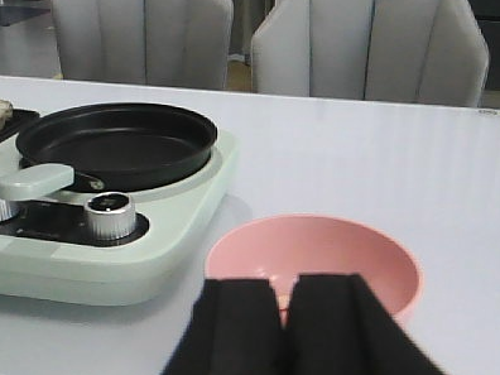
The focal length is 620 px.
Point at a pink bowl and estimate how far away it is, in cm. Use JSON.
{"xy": [315, 261], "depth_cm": 43.3}
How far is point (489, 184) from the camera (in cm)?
65.2
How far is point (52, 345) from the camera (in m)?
0.394
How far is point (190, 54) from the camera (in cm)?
178.1
